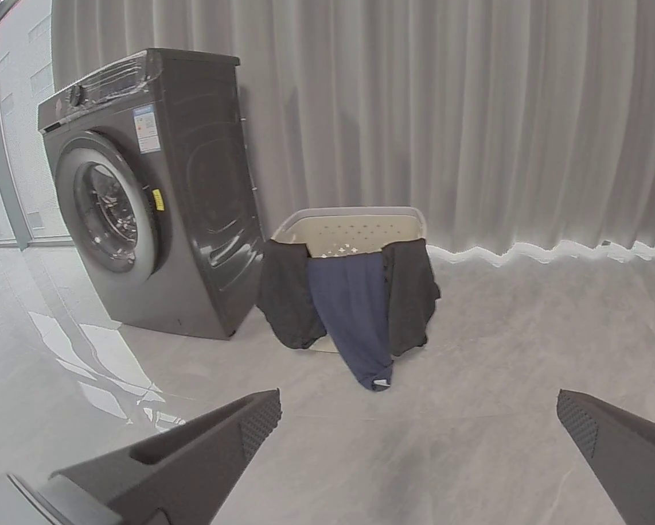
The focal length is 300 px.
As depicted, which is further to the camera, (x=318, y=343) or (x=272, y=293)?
(x=318, y=343)

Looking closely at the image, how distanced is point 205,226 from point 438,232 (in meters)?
0.897

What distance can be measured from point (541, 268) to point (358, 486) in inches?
42.03

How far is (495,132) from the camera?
3.061 ft

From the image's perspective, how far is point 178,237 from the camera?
79.7 cm

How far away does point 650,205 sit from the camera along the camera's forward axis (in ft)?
2.728

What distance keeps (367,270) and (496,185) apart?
75.2cm

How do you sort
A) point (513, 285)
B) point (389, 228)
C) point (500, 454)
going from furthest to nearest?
1. point (513, 285)
2. point (389, 228)
3. point (500, 454)

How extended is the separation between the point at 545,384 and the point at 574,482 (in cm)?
27.1

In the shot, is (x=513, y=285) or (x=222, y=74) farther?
(x=513, y=285)

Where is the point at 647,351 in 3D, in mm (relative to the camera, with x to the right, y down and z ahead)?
(939, 301, 552)

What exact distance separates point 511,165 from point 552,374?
760mm

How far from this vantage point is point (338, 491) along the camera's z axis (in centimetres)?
53.4

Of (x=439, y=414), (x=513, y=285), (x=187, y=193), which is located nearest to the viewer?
(x=439, y=414)

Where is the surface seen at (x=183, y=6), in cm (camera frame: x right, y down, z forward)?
(-66.4, -100.4, 96.8)

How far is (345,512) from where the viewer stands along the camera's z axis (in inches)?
19.41

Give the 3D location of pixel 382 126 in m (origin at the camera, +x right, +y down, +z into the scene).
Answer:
(0.188, -0.513, 1.048)

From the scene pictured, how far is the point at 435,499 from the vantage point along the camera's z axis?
1.546 ft

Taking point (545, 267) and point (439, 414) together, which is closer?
point (439, 414)

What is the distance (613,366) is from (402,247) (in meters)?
0.711

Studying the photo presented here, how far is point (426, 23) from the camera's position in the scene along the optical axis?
2.592 feet

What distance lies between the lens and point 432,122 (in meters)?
0.978

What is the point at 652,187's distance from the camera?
0.781 metres
